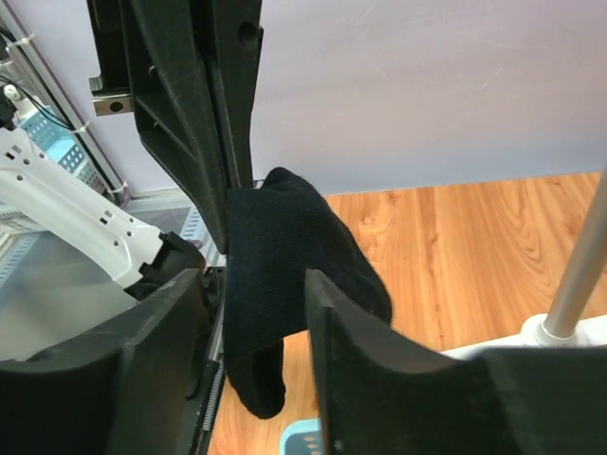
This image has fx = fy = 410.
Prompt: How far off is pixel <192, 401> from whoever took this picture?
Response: approximately 47.4 cm

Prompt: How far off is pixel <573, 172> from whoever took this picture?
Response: approximately 65.1 cm

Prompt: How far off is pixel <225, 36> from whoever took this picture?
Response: approximately 14.4 cm

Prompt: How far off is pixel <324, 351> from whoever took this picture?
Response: approximately 10.5 cm

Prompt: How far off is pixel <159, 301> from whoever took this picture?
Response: approximately 10.5 cm

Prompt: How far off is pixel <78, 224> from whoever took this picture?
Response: approximately 39.2 cm

